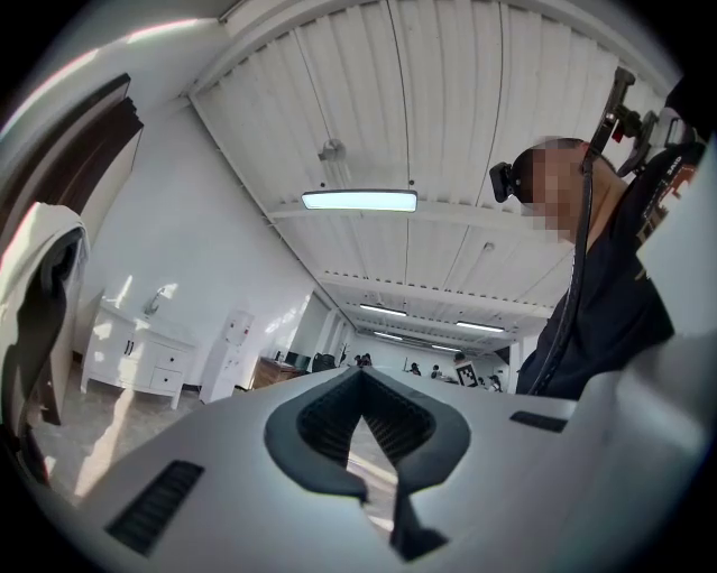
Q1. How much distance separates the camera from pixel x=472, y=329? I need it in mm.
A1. 4340 millimeters

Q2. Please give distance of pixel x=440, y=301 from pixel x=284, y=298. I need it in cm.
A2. 311.0 centimeters

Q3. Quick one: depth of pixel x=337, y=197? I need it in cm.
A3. 154.2 centimeters

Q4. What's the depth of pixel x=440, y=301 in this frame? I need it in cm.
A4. 319.8 centimeters

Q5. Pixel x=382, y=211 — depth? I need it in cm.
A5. 175.8 centimeters

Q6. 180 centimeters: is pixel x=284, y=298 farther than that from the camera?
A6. yes

